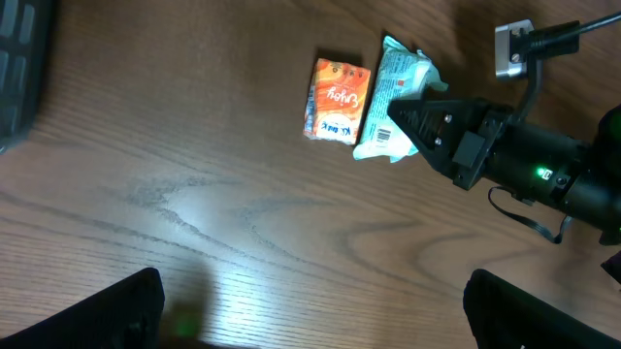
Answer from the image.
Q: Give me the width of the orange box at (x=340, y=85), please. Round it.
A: The real-world width of the orange box at (x=340, y=85) is close to 5 cm.
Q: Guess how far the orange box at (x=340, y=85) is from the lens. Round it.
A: Relative to the camera, the orange box at (x=340, y=85) sits at a depth of 30 cm.
